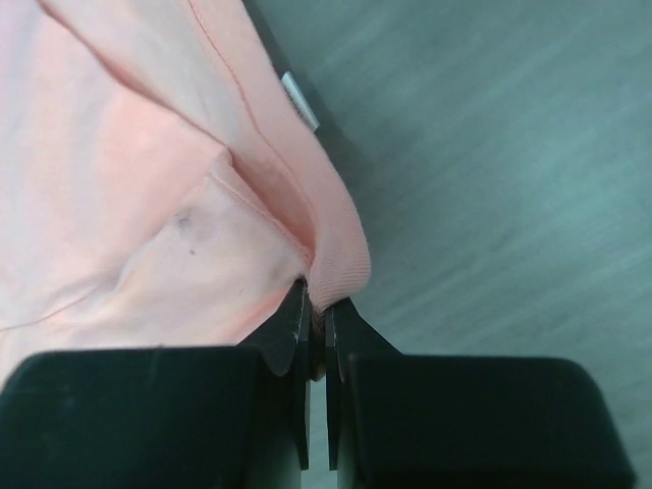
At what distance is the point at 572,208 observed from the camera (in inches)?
6.20

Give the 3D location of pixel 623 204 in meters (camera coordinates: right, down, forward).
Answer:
(0.115, -0.015, 0.153)

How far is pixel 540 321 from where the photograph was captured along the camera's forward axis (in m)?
0.171

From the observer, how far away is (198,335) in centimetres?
19.0

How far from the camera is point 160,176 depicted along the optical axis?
0.166m

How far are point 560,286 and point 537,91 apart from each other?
0.261ft

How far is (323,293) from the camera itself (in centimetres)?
12.0

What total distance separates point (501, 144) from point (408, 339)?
0.095m

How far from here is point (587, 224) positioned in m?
0.157

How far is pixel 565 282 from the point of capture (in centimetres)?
16.4

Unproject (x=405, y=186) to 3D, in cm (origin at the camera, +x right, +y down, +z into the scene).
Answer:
(3.4, -2.5, 17.2)

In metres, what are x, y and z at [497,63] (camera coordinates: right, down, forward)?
(0.066, -0.069, 0.152)

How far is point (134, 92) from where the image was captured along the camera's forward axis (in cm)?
15.7

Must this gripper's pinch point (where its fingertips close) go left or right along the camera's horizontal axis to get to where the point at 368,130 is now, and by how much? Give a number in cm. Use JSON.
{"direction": "right", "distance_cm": 2.0}

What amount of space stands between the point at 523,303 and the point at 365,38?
0.130 meters

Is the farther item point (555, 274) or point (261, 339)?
point (555, 274)

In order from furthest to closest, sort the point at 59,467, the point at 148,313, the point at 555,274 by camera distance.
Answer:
the point at 148,313
the point at 555,274
the point at 59,467

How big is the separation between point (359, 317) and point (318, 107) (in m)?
0.105

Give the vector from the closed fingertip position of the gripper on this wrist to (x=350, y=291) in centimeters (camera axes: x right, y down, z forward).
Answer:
(1.0, -0.3, -2.3)

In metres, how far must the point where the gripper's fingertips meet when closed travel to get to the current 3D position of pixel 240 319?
0.051

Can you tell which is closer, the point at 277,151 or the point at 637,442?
the point at 637,442

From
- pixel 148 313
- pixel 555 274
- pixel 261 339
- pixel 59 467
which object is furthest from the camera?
pixel 148 313

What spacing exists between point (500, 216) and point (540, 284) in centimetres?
3.4

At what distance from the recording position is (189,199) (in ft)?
0.543

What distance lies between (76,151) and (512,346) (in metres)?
0.208

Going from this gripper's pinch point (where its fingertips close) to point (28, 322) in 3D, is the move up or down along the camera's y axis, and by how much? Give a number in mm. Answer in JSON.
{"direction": "down", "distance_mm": 24}
